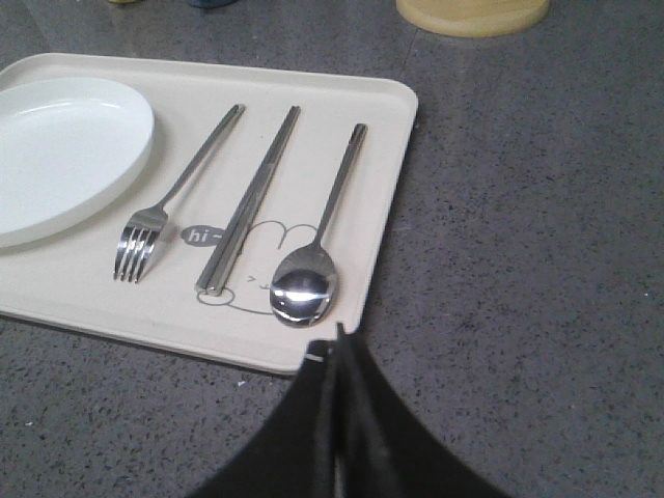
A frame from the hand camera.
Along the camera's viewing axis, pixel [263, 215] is 0.335 m out.
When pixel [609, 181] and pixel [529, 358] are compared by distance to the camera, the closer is pixel [529, 358].
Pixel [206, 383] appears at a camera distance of 0.256 m.
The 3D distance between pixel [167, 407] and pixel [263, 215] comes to 0.134 m.
